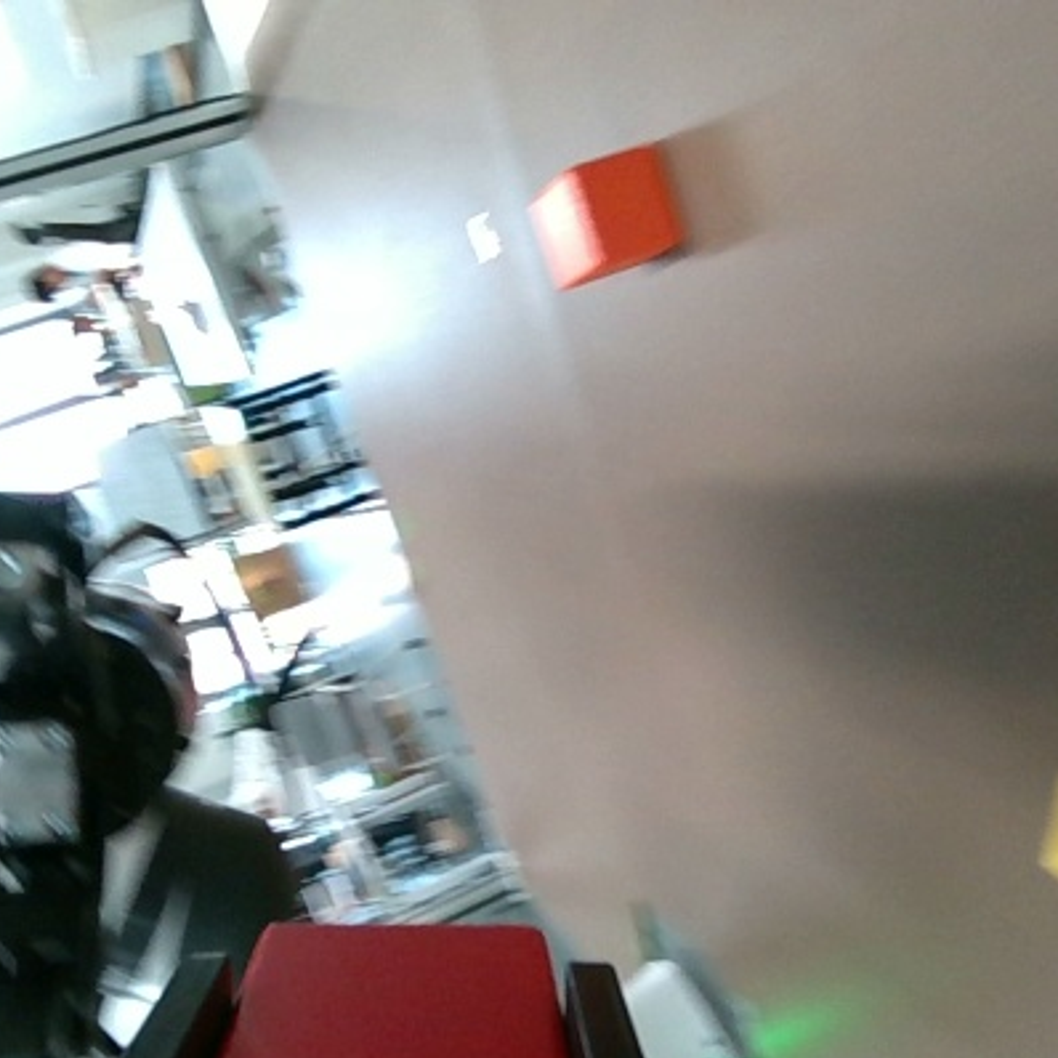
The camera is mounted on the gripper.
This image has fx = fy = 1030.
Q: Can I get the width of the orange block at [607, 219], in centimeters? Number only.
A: 6.5
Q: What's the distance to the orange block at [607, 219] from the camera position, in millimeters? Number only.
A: 482
